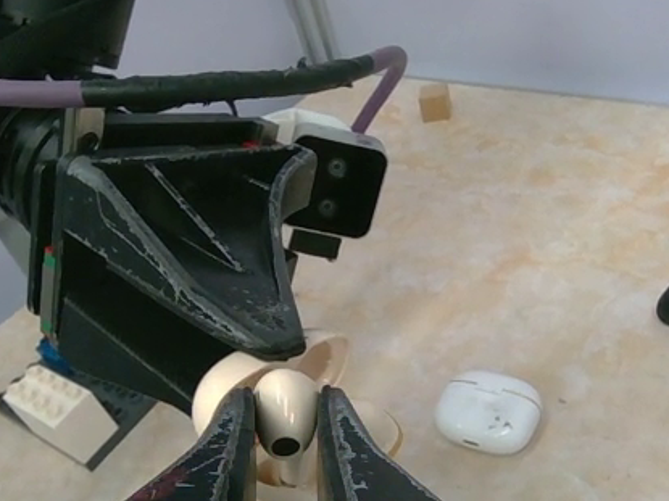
- Say the depth of pixel (329, 207).
- approximately 11.9 in
- Which of the two, pixel (44, 303) or pixel (506, 355), is further from the camera?
- pixel (506, 355)
- Who is nearer to the camera, pixel (619, 23) or pixel (100, 293)?
- pixel (100, 293)
- What distance separates pixel (474, 200) from the camera?
- approximately 21.9 in
- What's the depth to pixel (466, 195)?
- approximately 22.2 in
- Distance from pixel (474, 200) to pixel (100, 293)?
- approximately 15.7 in
